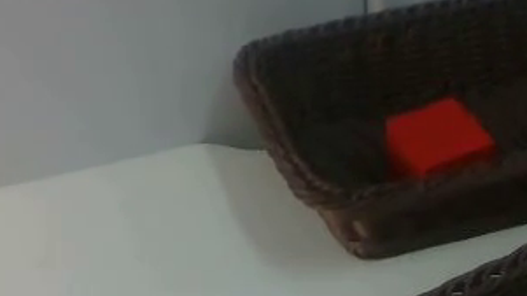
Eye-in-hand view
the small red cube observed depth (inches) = 25.2
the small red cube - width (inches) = 2.3
